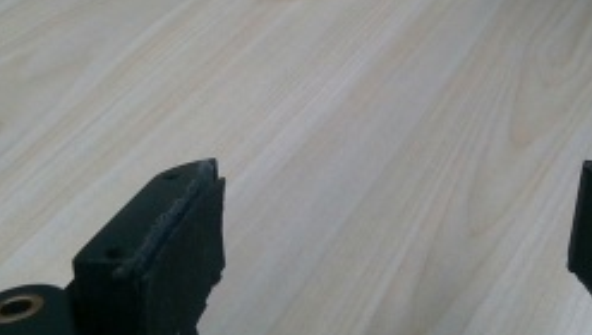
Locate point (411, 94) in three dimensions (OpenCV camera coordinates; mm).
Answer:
(47, -30, 207)

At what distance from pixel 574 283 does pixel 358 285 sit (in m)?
0.07

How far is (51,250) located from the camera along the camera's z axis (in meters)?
0.17

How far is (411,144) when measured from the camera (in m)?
0.19

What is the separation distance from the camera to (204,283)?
8.9 cm

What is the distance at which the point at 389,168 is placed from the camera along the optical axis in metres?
0.19

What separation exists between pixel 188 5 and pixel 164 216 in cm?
18.5

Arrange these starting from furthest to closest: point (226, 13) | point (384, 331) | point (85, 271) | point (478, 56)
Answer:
point (226, 13) → point (478, 56) → point (384, 331) → point (85, 271)

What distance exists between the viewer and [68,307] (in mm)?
70

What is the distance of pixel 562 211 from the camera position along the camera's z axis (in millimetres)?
172

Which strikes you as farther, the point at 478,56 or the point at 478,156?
the point at 478,56

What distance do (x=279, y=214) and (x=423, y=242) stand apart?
0.161 feet

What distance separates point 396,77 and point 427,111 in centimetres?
2.1

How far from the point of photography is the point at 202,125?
0.20 meters

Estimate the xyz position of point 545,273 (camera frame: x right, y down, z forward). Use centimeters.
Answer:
(8.0, 3.4, 16.0)

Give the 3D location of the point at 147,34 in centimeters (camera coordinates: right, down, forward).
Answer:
(-6.3, -5.8, 23.3)

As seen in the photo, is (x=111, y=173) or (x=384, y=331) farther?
(x=111, y=173)

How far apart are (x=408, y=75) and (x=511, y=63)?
0.05 meters

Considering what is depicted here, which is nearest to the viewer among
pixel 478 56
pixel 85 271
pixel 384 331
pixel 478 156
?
pixel 85 271

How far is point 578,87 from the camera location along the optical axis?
205 millimetres

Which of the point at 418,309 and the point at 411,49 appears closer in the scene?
the point at 418,309

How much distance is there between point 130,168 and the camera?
19.2 cm
